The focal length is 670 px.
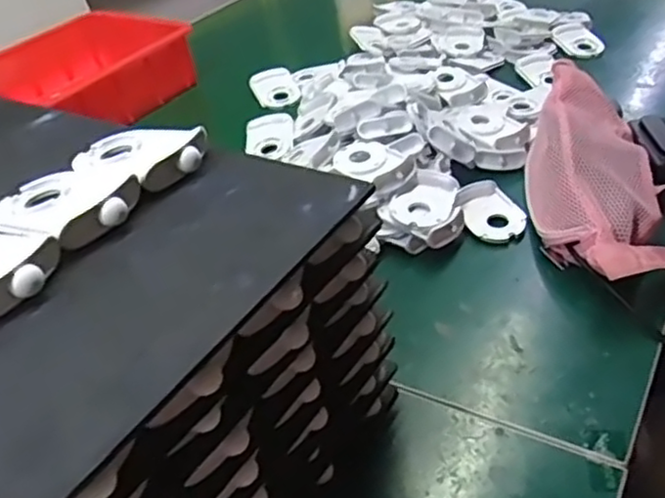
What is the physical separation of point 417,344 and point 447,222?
0.439 ft

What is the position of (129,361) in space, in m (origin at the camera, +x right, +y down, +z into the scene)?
(-0.090, 0.051, 0.320)

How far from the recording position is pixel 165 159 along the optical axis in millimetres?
421

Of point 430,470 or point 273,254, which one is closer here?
point 273,254

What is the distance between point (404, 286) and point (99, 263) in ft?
0.96

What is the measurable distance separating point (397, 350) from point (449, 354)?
43mm

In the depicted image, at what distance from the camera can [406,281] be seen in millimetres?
606

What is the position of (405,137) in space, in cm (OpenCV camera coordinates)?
(7.8, -11.9, 70.7)

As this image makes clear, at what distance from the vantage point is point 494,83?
871 millimetres

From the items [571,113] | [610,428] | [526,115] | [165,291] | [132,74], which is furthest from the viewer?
[132,74]

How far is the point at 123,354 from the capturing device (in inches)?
12.74

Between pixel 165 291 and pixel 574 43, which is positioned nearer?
pixel 165 291

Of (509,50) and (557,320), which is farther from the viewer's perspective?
(509,50)

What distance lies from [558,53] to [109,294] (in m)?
0.79

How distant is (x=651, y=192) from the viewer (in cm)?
59.5

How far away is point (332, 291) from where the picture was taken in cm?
41.0

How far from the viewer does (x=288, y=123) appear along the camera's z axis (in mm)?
858

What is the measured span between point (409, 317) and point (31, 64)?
2.505ft

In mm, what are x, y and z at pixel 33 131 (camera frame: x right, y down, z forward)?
(-212, -85, 515)

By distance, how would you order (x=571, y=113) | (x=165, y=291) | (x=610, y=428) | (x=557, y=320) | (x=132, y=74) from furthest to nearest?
(x=132, y=74) > (x=571, y=113) > (x=557, y=320) > (x=610, y=428) > (x=165, y=291)

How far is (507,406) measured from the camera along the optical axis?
492 mm

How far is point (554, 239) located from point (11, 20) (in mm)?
1222

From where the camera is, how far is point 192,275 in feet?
1.17
